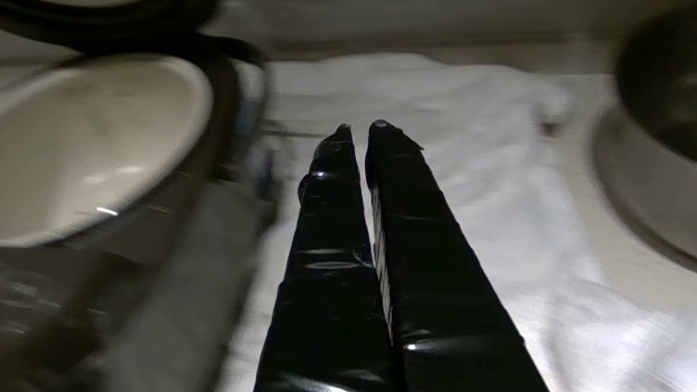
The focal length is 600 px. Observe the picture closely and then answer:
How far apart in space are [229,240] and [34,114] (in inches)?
9.57

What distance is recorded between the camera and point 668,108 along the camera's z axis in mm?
567

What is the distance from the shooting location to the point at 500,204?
0.559m

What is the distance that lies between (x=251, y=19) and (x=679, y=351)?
0.592 meters

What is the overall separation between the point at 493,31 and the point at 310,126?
0.242 m

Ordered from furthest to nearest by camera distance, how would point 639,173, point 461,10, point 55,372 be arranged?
point 461,10
point 639,173
point 55,372

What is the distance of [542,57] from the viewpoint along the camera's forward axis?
683 mm

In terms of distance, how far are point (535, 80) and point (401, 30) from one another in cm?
17.3

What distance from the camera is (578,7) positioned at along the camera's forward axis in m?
0.662

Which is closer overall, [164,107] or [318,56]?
[164,107]

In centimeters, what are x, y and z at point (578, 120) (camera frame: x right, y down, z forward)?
(23.5, -7.8, 62.6)

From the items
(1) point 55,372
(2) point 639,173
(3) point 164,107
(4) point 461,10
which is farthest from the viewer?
(4) point 461,10

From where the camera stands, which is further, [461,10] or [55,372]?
[461,10]

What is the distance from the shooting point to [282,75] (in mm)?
738

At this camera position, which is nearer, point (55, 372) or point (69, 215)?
point (55, 372)

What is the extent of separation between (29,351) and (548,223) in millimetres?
414

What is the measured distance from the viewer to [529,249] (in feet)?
1.699

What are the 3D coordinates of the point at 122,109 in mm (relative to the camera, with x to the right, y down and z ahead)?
(-219, -83, 571)

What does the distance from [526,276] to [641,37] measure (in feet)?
0.767

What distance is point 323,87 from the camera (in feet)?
2.323

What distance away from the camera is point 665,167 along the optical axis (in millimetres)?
447

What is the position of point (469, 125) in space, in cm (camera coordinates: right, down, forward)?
(12.2, -7.2, 62.0)

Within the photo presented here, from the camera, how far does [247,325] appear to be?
50.1 centimetres
